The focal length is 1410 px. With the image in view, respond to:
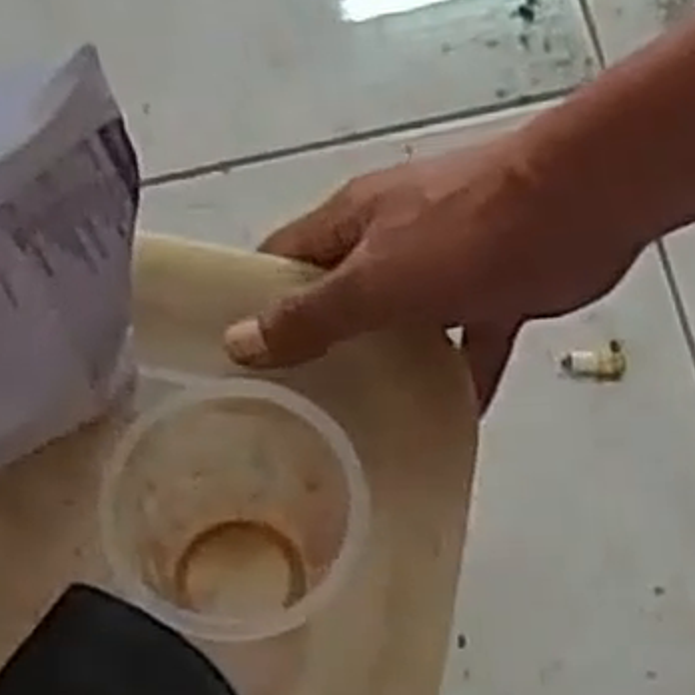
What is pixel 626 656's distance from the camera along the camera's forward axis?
0.706 meters

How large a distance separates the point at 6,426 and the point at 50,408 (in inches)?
0.61

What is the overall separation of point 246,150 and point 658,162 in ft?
1.376

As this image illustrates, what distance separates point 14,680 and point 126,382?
10.8 centimetres

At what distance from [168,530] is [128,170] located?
0.141 metres

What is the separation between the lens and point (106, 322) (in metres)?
0.431

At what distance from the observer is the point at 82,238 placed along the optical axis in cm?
40.3

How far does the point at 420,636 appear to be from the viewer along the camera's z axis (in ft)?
1.547

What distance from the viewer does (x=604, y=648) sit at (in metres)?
0.707

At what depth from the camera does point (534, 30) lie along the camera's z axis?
807mm

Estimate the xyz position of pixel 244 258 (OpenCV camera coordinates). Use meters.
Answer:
(-0.037, -0.031, 0.501)

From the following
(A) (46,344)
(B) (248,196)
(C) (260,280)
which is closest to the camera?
(A) (46,344)

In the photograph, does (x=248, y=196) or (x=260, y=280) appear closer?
(x=260, y=280)

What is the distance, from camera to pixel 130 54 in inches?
31.04

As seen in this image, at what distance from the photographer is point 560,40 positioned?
80.5cm

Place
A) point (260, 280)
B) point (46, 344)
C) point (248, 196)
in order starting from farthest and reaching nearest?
point (248, 196), point (260, 280), point (46, 344)

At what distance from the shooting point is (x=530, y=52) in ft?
2.641

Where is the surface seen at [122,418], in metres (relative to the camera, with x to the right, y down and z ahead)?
(-0.078, 0.024, 0.481)

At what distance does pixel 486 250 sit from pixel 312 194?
351 millimetres

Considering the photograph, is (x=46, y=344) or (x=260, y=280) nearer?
(x=46, y=344)

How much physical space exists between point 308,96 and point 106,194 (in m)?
0.424

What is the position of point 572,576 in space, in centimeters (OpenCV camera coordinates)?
(11.3, 11.6, 71.6)
